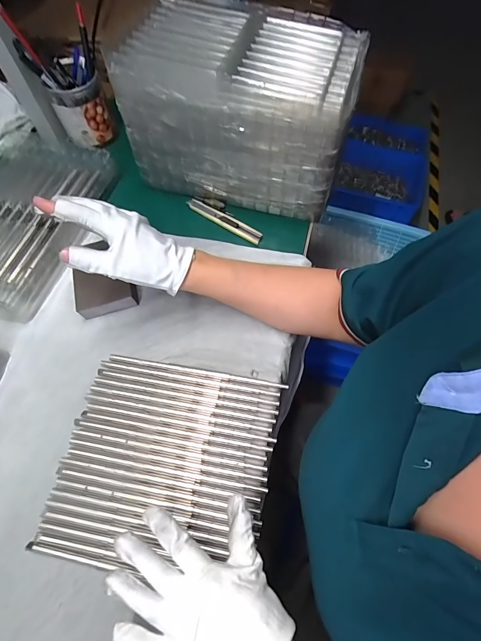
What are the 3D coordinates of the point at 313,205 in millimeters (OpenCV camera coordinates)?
(102, -155, 468)

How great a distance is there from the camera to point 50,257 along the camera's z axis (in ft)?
1.489

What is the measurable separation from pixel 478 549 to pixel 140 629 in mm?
263

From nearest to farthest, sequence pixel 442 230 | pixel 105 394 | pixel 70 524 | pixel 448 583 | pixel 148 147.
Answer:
pixel 448 583 → pixel 442 230 → pixel 70 524 → pixel 105 394 → pixel 148 147

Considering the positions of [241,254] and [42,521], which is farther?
[241,254]

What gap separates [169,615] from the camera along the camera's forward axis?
0.830ft

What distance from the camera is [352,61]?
1.377 feet

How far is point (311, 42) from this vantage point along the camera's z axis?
1.361ft

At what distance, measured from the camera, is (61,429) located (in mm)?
371

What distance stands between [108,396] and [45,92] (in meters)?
0.441

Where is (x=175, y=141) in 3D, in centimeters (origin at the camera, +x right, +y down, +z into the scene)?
(-8.1, -22.6, 45.0)

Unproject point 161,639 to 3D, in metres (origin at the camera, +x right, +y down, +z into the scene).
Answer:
(-0.062, 0.253, 0.252)

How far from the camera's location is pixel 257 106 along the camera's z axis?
0.389m

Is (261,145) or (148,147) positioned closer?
(261,145)

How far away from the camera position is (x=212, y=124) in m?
0.417

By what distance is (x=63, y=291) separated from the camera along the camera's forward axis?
45.1cm

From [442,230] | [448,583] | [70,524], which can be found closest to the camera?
[448,583]

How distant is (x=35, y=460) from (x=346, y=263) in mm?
705

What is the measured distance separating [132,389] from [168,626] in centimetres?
22.1

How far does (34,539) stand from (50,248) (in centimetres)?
33.4

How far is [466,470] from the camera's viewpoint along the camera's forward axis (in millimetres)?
173

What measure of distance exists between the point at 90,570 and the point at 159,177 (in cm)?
48.8

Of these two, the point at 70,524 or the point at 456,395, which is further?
the point at 70,524
